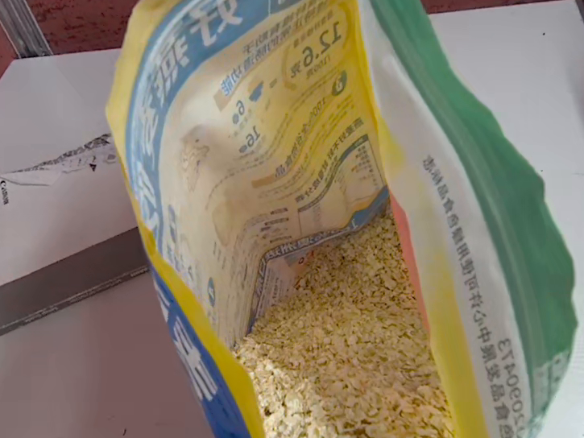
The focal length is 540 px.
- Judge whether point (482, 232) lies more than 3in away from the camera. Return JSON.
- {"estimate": true}
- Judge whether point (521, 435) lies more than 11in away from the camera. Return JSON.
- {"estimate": false}
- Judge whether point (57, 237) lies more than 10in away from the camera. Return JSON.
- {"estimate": true}
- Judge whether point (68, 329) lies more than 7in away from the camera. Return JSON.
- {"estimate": true}
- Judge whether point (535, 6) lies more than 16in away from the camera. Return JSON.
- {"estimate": true}
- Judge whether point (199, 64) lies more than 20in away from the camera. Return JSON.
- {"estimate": false}
